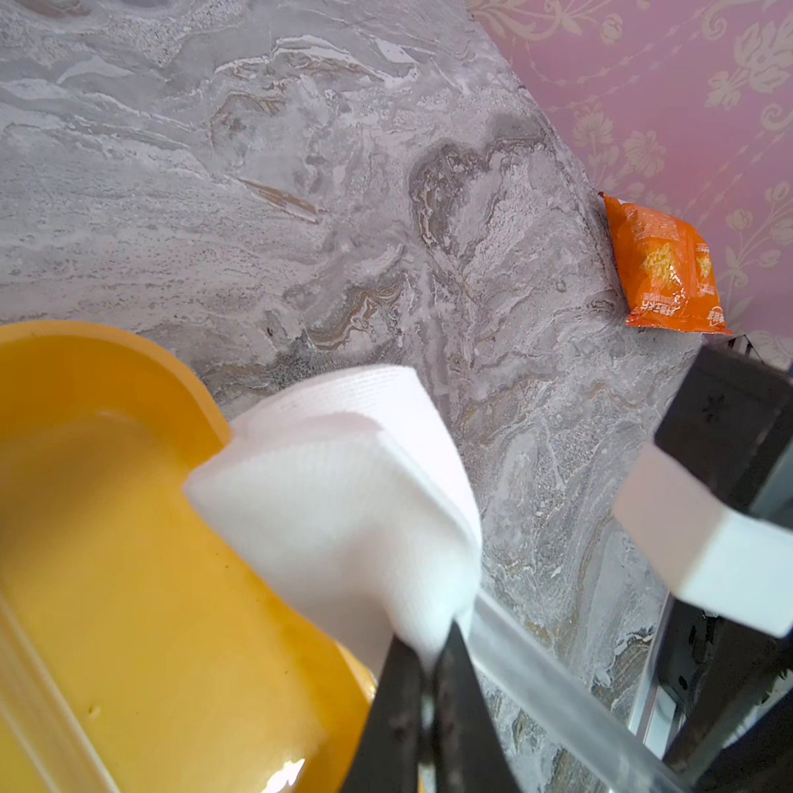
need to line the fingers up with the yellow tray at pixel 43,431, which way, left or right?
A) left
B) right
A)
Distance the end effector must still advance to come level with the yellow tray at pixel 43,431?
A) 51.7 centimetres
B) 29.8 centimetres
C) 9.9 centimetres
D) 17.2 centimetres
C)
